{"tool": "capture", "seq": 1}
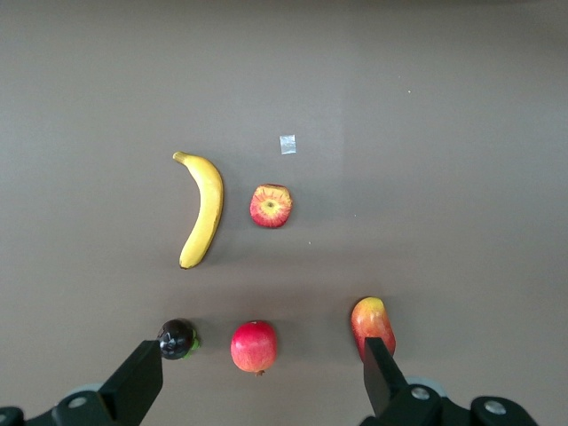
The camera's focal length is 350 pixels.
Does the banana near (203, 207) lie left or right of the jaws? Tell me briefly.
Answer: Should be left.
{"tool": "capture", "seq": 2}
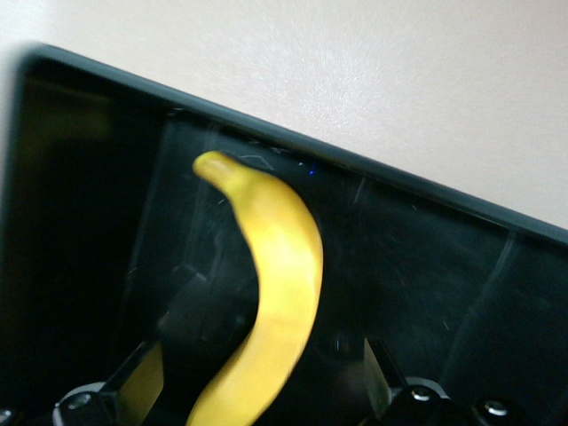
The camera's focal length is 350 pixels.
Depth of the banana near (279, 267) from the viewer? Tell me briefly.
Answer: About 6.8 inches.
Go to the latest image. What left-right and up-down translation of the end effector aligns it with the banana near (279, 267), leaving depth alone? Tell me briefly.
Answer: Adjust 0.3 inches right and 1.4 inches up.
